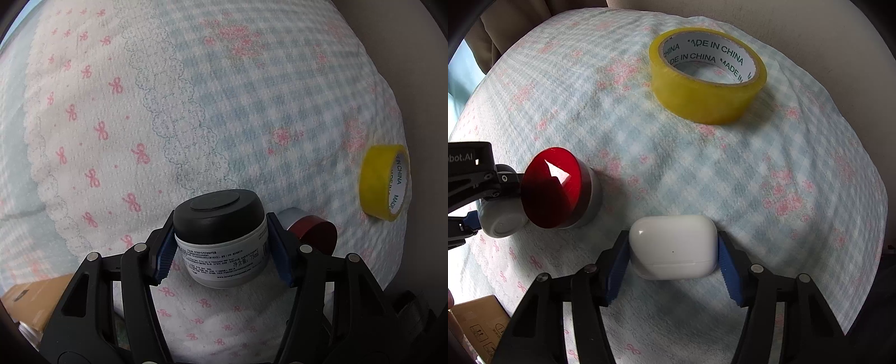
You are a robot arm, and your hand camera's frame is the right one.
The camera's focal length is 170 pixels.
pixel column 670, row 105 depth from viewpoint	12.5 cm.
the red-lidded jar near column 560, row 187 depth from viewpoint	8.7 cm.
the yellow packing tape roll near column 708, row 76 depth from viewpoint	13.7 cm.
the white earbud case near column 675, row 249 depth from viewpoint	10.2 cm.
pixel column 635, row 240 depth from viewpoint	10.4 cm.
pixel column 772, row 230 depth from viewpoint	11.4 cm.
